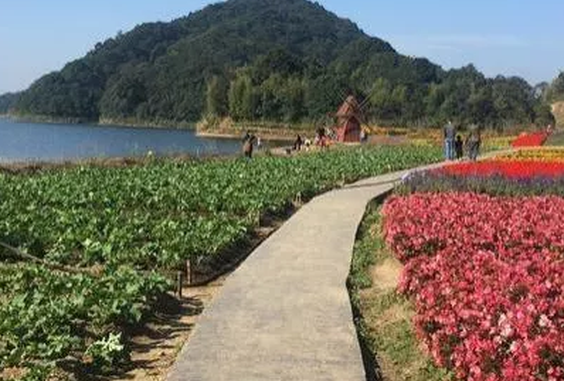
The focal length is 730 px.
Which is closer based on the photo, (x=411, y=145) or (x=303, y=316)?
(x=303, y=316)

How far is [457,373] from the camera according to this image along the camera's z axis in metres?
6.28

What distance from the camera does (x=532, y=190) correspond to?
17068mm

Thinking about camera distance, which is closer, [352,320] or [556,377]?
[556,377]

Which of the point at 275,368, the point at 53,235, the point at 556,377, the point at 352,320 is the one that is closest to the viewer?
the point at 556,377

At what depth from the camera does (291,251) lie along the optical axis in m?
11.9

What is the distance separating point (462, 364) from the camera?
6.14 metres

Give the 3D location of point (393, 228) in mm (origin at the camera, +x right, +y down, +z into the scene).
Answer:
(1742, 597, 11514)

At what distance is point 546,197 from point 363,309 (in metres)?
7.71

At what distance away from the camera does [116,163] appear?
29.9 m

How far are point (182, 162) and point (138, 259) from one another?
65.4 ft

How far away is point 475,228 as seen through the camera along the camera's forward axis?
11497 millimetres

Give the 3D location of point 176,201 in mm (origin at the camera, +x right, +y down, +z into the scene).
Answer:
(-2490, 266, 17102)

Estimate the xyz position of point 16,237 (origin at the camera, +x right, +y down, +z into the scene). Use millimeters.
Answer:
(-4597, 809, 12502)

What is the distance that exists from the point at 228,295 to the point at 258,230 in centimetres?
568

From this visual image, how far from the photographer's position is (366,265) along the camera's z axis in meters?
11.5

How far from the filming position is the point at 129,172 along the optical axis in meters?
24.1

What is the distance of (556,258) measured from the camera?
9.77 m

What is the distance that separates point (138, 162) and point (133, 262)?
20.1 m

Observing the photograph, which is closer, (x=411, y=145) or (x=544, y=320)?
(x=544, y=320)

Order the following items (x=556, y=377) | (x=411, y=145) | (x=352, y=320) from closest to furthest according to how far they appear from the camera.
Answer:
1. (x=556, y=377)
2. (x=352, y=320)
3. (x=411, y=145)

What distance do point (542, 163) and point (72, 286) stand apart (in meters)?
18.7

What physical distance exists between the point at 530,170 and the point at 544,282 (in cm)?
1435
